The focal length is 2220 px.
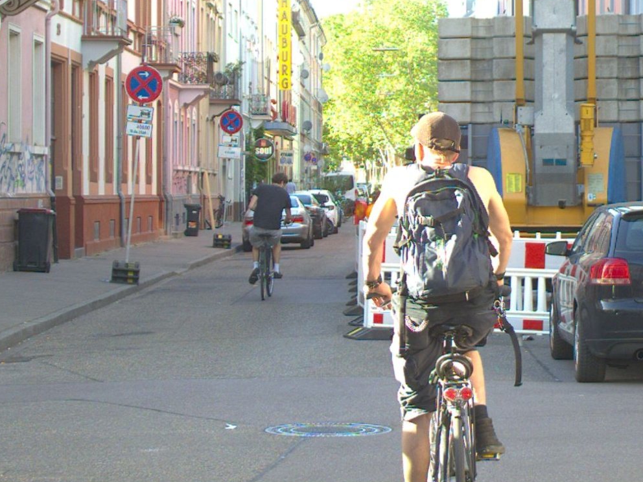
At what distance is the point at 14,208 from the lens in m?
34.7

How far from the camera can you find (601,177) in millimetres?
29559

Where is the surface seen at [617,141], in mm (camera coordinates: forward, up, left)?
(28950, 1291, -3874)

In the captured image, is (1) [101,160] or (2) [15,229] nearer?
(2) [15,229]

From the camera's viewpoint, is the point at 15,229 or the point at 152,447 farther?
the point at 15,229

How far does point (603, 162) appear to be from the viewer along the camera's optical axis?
92.7 ft

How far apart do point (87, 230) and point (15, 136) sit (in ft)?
26.7

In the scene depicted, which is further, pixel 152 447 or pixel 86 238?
pixel 86 238

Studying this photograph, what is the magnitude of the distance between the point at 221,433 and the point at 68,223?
2294 centimetres

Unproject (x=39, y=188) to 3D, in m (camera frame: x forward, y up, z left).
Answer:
(37.71, 0.89, 4.75)

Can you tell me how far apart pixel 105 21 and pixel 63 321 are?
67.2 feet

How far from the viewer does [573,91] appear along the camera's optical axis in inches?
1108

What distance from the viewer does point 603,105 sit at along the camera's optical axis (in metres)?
28.2

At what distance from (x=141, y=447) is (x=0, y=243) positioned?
20.9m

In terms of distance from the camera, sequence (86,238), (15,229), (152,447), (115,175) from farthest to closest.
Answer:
(115,175) > (86,238) > (15,229) > (152,447)

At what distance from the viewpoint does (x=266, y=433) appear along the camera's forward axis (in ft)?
44.9

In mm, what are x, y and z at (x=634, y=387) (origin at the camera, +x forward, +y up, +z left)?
(16810, -1108, -2376)

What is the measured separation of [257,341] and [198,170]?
43.2 m

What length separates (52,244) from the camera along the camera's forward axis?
36329 mm

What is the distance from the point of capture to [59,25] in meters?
39.4

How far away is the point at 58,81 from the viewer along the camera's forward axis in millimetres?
39888

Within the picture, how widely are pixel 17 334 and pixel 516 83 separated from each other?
1001 centimetres

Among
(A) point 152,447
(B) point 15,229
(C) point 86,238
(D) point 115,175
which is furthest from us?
(D) point 115,175
